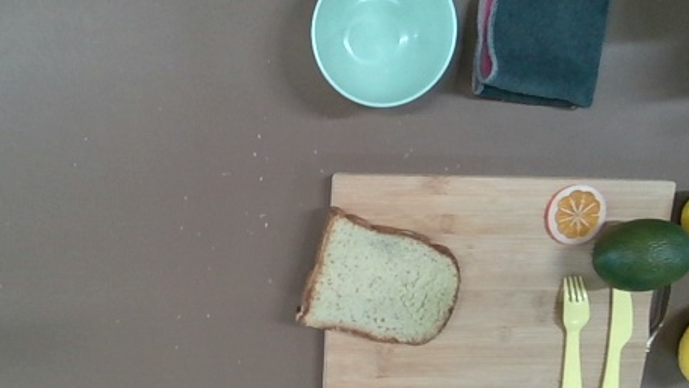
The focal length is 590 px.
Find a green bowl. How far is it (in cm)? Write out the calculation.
Pixel: (383, 24)
Edge pixels: (311, 30), (456, 30)
Size in pixels = 456 - 311 = 145 px
Physical size ≈ 12.0 cm
Depth = focal length · physical size / size in pixels = 590 · 12.0 / 145 = 48.8 cm
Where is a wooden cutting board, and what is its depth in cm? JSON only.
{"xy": [496, 354], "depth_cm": 58.6}
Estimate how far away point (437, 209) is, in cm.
55.1
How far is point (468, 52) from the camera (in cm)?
53.2
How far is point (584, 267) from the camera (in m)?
0.57
